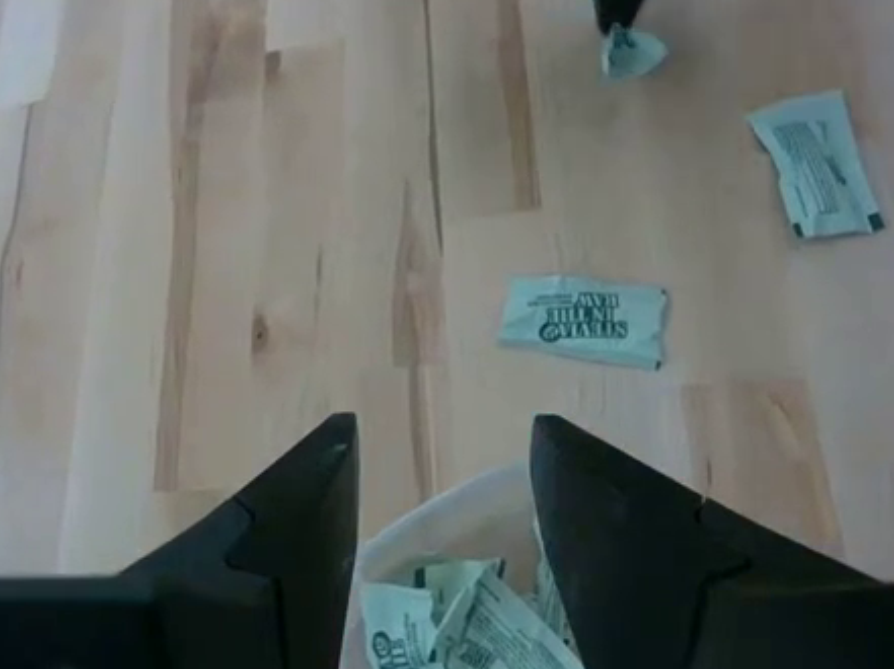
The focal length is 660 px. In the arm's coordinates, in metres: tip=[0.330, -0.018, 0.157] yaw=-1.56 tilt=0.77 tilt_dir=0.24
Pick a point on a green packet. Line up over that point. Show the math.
Green packet: pixel (580, 319)
Going straight down, the gripper lands at: (502, 533)
Offset right in the picture ≈ 0.036 m
Offset up in the picture ≈ 0.078 m
Picture right, in the arm's axes = (cos(yaw), sin(yaw)) = (cos(-1.56), sin(-1.56)) = (0.011, -1.000)
Picture up, in the arm's axes = (-sin(yaw), cos(yaw)) = (1.000, 0.011)
Move = offset right · picture right + offset up · picture up = 0.036 · (0.011, -1.000) + 0.078 · (1.000, 0.011) = (0.078, -0.035) m
Goal = tip + move = (0.330, -0.018) + (0.078, -0.035) = (0.408, -0.053) m
Length of the move = √(0.078² + (-0.035)²) = 0.085 m
Lined up already (within 0.02 m)? 0.085 ≥ 0.02, so no
